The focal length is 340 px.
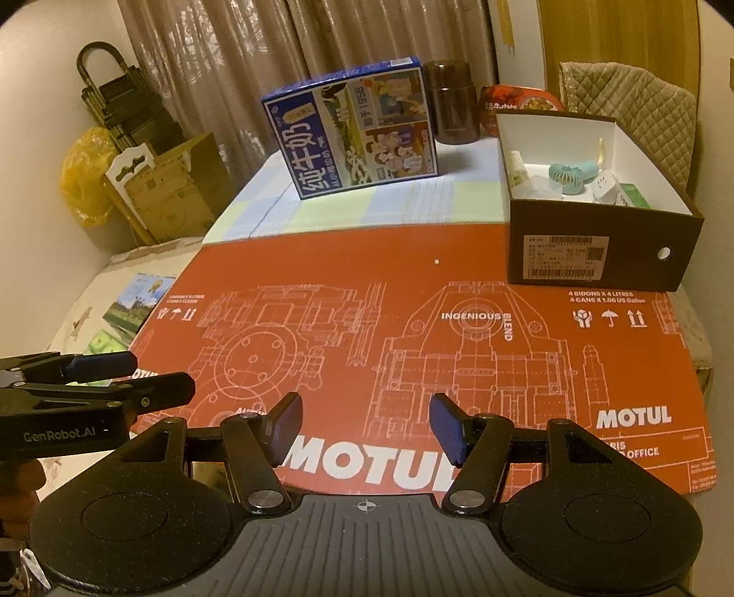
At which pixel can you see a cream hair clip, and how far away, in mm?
(517, 167), 481 mm

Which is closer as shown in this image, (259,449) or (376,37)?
(259,449)

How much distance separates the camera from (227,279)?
21.10 inches

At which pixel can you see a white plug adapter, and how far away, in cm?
(605, 185), 41.5 cm

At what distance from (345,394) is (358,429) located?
4.2 centimetres

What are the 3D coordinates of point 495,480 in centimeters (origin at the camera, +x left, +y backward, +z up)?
(-2.7, -6.3, -3.4)

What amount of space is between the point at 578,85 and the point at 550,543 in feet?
2.870

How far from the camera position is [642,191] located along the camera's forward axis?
380 mm

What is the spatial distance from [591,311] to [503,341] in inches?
4.61

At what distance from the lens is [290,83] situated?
142.2cm

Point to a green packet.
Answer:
(635, 195)

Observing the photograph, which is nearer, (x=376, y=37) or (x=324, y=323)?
(x=324, y=323)

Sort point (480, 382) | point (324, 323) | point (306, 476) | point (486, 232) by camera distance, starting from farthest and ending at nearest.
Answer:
point (486, 232)
point (324, 323)
point (480, 382)
point (306, 476)

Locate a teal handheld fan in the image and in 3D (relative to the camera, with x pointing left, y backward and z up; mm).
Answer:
(566,177), at (-330, -460, 231)

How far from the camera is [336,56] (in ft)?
4.147

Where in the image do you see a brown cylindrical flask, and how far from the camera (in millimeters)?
[452,104], 614 millimeters

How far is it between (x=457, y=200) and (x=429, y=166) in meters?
0.103

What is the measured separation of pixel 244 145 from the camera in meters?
1.736

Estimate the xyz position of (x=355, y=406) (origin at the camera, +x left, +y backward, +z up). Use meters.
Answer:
(0.010, -0.331, -0.087)

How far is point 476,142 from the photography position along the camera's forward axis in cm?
67.7

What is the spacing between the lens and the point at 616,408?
0.252m

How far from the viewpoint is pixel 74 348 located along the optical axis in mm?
1027
